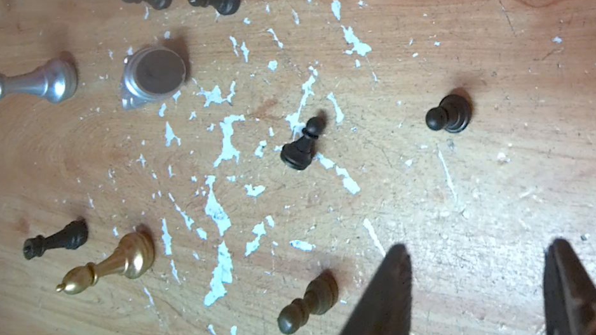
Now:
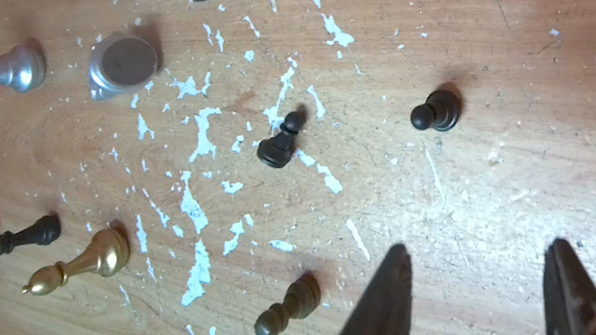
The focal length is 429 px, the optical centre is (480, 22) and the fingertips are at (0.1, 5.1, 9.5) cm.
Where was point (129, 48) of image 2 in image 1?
[160, 59]
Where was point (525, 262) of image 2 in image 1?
[533, 256]
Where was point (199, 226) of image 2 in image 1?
[222, 229]
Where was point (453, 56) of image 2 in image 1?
[464, 63]
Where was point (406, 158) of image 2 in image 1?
[420, 160]
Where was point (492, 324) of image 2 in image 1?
[501, 316]
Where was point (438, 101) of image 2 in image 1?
[450, 105]
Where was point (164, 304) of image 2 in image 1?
[187, 305]
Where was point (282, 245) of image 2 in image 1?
[302, 245]
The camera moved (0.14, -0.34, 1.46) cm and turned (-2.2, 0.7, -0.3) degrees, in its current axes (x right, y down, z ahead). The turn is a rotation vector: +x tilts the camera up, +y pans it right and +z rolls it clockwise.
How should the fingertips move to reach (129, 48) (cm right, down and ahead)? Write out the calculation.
In image 1: (160, 59)
Lens distortion: small
Without the rotation = (160, 59) rotated by (2.2, -0.7, 0.3) degrees = (152, 41)
Shift in x = 152 - 129 = 23 px
Pixels from centre = 152 - 480 = -328 px
Depth = (focal length * move right - pixels from centre * move ahead) / shift = (429 * 0.14 - (-328) * 1.46) / 23 = (60.06 - (-478.88)) / 23 = 538.94 / 23 = 23.4 cm
Right of the camera = (x - centre x) * depth / focal length = (129 - 480) * 23.4 / 429 = -19.1 cm
Down from the camera = (y - centre y) * depth / focal length = (48 - 22) * 23.4 / 429 = 1.4 cm
From the fingertips = (right, down, depth) - fingertips = (-19.1, 1.4, 23.4) - (0.1, 5.1, 9.5) = (-19.2, -3.7, 13.9) cm
Between the fingers? no
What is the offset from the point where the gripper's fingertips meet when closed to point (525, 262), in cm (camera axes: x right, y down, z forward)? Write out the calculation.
In image 1: (533, 256)
Lens distortion: small
Without the rotation = (533, 256) rotated by (2.2, -0.7, 0.3) degrees = (526, 235)
Shift in y = 235 - 262 = -27 px
Pixels from centre = 235 - 22 = 213 px
Depth = (focal length * move down - pixels from centre * move ahead) / shift = (429 * (-0.34) - 213 * 1.46) / (-27) = (-145.86 - 310.98) / (-27) = -456.84 / (-27) = 16.9 cm
Right of the camera ≈ 1.8 cm
Down from the camera ≈ 8.9 cm
From the fingertips = (right, down, depth) - fingertips = (1.8, 8.9, 16.9) - (0.1, 5.1, 9.5) = (1.7, 3.8, 7.4) cm
Between the fingers? no
